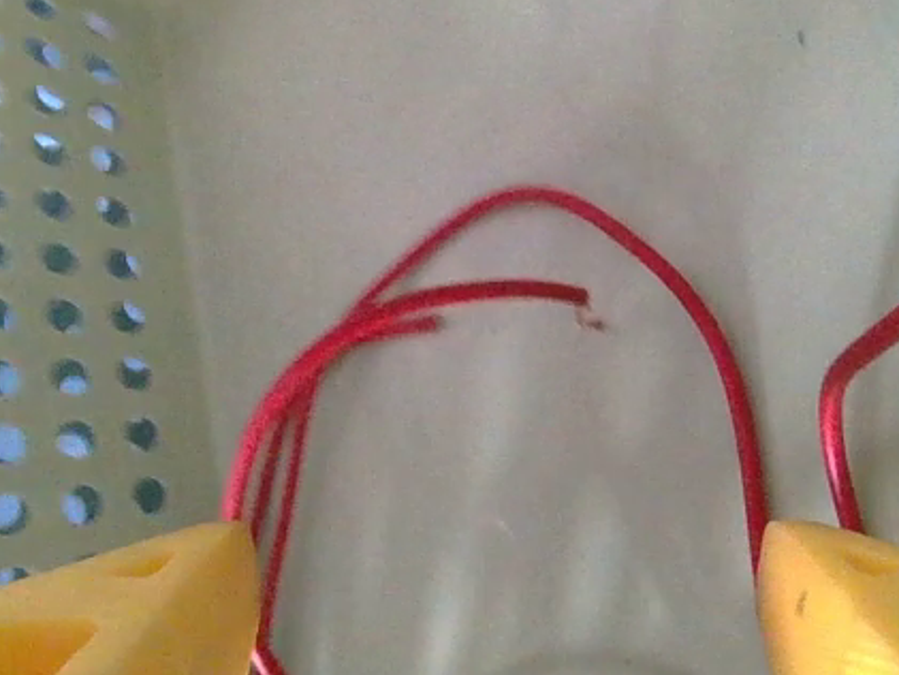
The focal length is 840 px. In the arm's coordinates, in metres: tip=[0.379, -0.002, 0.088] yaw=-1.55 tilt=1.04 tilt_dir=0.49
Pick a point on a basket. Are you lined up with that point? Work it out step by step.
Basket: at (208, 5)
Going straight down, the gripper lands at: (772, 586)
Error right in the picture ≈ -0.162 m
Error up in the picture ≈ 0.193 m
Picture right, in the arm's axes = (cos(yaw), sin(yaw)) = (cos(-1.55), sin(-1.55)) = (0.021, -1.000)
Picture up, in the arm's axes = (-sin(yaw), cos(yaw)) = (1.000, 0.021)
Move = error right × picture right + error up × picture up = -0.162 × (0.021, -1.000) + 0.193 × (1.000, 0.021) = (0.190, 0.166) m
Goal = tip + move = (0.379, -0.002) + (0.190, 0.166) = (0.569, 0.164) m
Length of the move = √(0.190² + 0.166²) = 0.252 m
Lined up (within 0.02 m)? 0.252 ≥ 0.02, so no
